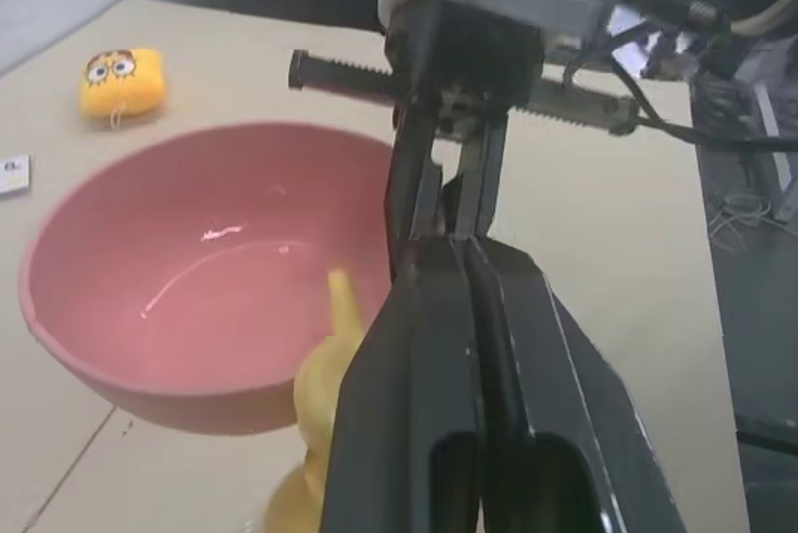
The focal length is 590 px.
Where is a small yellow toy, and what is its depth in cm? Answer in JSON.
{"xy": [120, 82], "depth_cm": 54.3}
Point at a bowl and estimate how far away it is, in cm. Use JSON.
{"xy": [199, 291], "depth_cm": 23.7}
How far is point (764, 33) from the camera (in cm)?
25.9
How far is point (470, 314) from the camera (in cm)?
6.8
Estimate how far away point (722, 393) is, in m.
0.382
